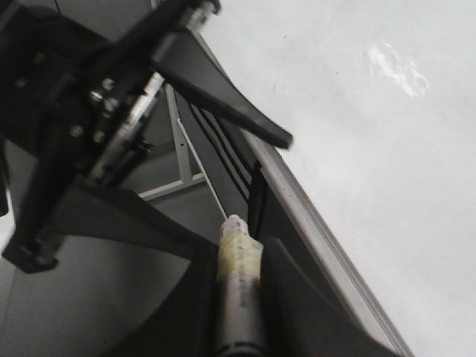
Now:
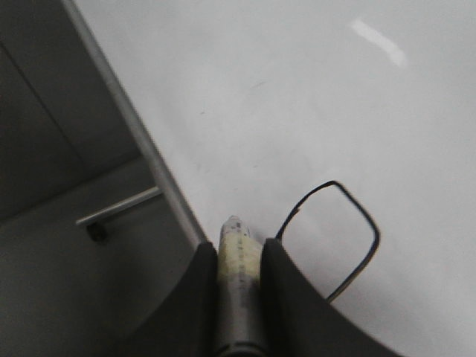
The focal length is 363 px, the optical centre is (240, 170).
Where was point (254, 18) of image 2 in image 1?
out of view
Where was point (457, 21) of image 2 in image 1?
out of view
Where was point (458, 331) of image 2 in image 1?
out of view
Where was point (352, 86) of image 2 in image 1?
out of view
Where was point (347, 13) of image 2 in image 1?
out of view
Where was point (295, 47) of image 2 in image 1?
out of view
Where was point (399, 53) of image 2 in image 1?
out of view
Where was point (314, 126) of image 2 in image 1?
[401, 22]
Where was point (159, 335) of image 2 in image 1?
on the gripper
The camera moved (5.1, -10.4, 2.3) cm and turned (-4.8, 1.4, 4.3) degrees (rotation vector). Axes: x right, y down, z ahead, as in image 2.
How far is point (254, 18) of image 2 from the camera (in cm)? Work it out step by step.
Match in image 1: out of view, so can't triangulate
Depth: about 26.3 cm
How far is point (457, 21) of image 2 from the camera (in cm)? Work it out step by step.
Match in image 1: out of view, so can't triangulate
Depth: about 17.6 cm
